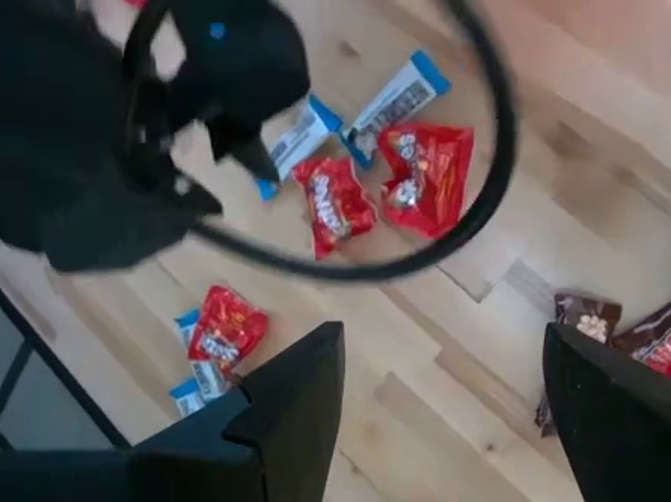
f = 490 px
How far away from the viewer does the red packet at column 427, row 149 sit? Roughly 0.336 meters.
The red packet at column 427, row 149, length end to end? Roughly 0.075 meters.
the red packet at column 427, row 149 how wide Roughly 0.053 meters.
